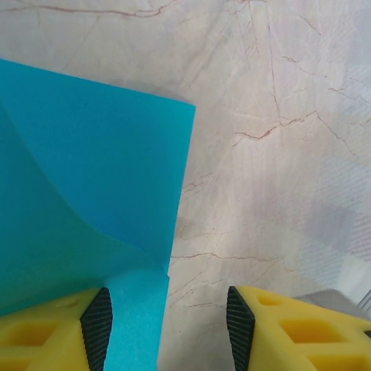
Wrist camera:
[request] Quick one: how much further out is the surface at (167, 145) than the paper at pixel (53, 177) in centimetres? Just the number.
[reply] 2.3
[request] From the camera's point of view, is the surface at (95, 335) more than 13 cm away?
[reply] no
[request] How far is the surface at (144, 32) away from the paper at pixel (53, 177) in centimetres? Just the number.
[reply] 4.3
